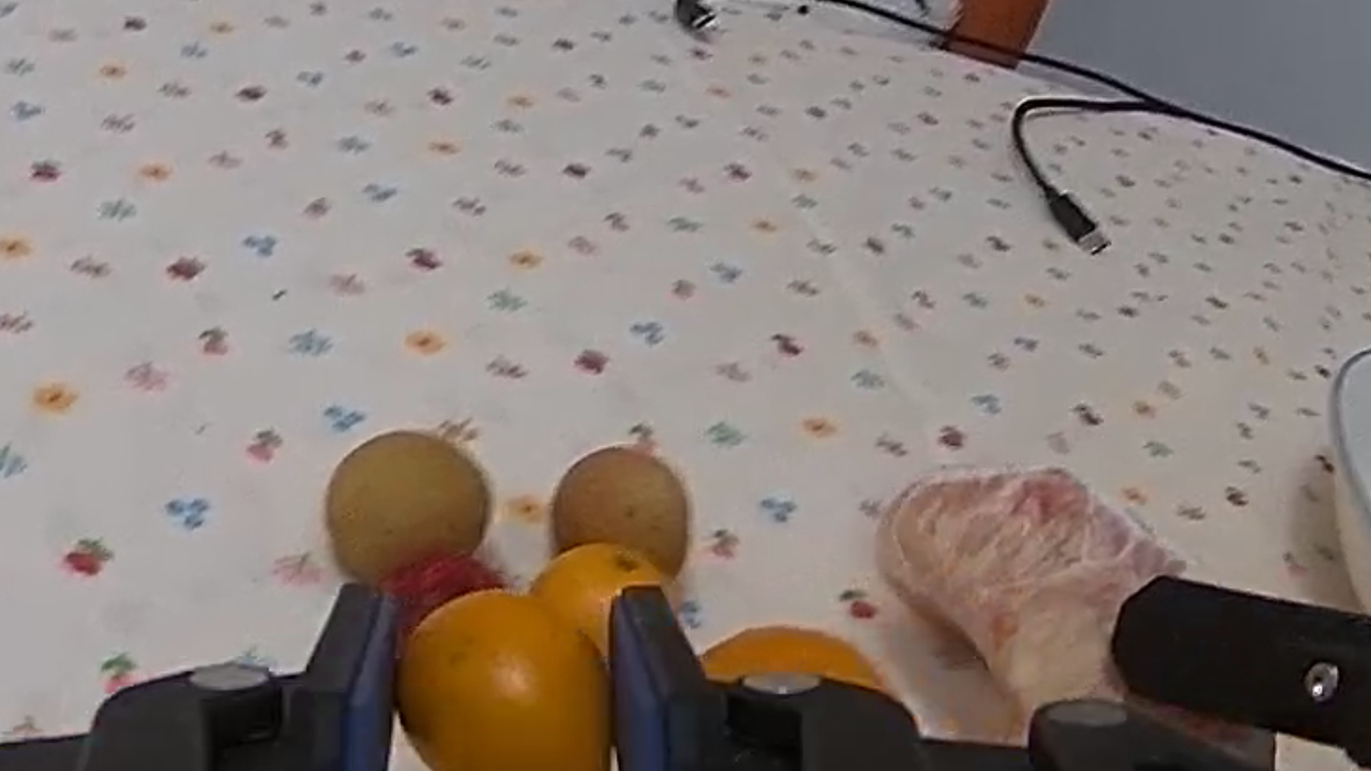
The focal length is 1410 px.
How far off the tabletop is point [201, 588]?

0.000 m

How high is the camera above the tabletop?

0.167 m

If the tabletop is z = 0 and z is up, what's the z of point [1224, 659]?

0.075 m

